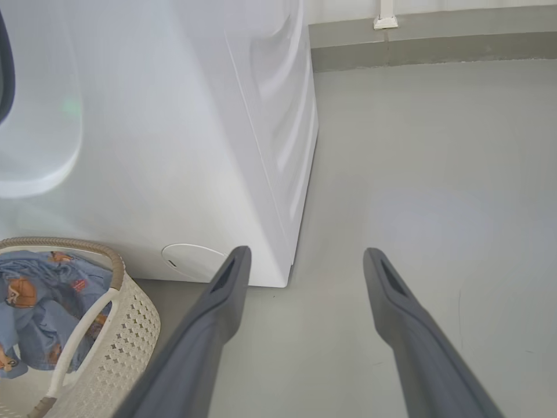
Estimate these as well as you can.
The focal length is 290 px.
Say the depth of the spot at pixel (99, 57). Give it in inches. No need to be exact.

Approximately 7in.

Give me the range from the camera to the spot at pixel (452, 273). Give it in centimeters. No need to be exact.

Approximately 38cm.

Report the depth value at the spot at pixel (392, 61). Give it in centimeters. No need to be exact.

Approximately 78cm.

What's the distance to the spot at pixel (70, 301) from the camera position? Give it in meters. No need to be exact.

Approximately 0.37m.

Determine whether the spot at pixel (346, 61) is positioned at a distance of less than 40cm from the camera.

No.

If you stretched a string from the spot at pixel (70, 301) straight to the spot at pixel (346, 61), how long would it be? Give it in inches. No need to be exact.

Approximately 33in.

